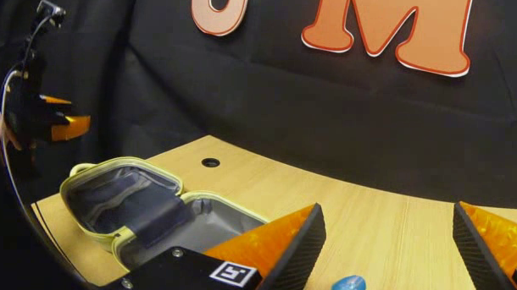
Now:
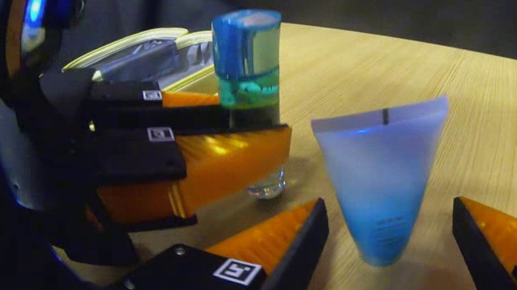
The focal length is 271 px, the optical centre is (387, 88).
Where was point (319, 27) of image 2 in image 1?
[282, 165]
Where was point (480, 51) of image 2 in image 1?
[418, 199]
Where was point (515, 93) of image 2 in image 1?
[447, 241]
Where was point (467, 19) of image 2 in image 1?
[412, 180]
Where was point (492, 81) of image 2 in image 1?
[431, 232]
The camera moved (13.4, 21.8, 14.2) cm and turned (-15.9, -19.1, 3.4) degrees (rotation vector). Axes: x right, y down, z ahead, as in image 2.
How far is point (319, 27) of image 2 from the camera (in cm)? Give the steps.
Match in image 1: (282, 165)
Lens distortion: too large to triangulate
Estimated depth ≈ 64.4 cm
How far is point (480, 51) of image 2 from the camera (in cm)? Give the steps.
Match in image 1: (418, 199)
Lens distortion: too large to triangulate
Estimated depth ≈ 50.7 cm
